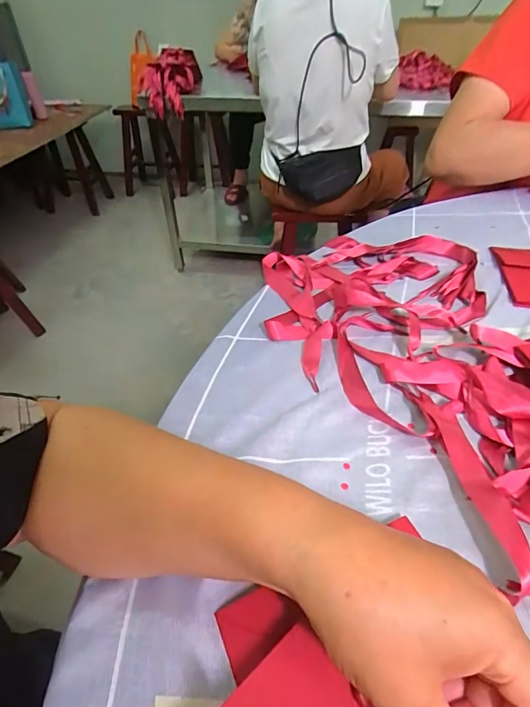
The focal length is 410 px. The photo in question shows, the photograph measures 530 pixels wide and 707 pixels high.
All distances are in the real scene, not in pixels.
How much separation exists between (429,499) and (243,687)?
0.558 ft

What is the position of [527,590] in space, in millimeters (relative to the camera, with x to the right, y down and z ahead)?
(158, 142, 244)

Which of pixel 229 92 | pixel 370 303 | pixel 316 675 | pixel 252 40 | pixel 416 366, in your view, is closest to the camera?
pixel 316 675

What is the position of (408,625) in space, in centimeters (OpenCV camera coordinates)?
(5.6, 10.6, 15.8)

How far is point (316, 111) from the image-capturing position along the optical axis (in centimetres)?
118.9

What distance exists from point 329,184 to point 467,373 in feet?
3.67

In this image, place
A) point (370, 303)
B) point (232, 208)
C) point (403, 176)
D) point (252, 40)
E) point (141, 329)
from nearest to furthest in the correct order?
point (370, 303) < point (252, 40) < point (403, 176) < point (141, 329) < point (232, 208)

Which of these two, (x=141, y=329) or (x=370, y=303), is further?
(x=141, y=329)

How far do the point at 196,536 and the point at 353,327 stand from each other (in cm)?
29.0

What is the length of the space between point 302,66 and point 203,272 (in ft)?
4.08

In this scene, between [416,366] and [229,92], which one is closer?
[416,366]

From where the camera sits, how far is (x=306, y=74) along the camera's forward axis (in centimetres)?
108.9

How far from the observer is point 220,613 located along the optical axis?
244mm

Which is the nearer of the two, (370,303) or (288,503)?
(288,503)

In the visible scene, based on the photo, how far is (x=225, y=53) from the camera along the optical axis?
2.13 m

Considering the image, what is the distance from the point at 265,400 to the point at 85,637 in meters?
0.21

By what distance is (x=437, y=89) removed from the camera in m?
1.68

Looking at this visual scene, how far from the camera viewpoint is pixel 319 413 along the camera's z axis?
351mm

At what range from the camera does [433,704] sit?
0.520 ft

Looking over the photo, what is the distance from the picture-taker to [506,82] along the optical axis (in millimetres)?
673

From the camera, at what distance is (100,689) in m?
0.22

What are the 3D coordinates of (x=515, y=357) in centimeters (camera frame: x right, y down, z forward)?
(23.8, 0.4, 38.4)

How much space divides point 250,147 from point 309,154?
1.29 meters
